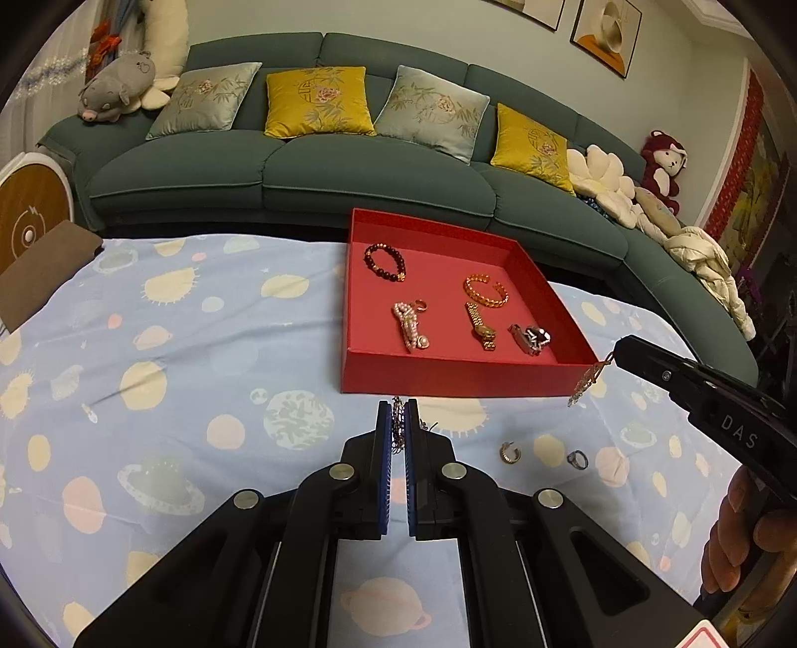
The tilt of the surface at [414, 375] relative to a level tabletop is 88 degrees.
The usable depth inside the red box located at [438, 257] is 47mm.
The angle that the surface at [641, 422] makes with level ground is 0 degrees.
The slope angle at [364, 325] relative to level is 2 degrees.
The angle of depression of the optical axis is 42 degrees.
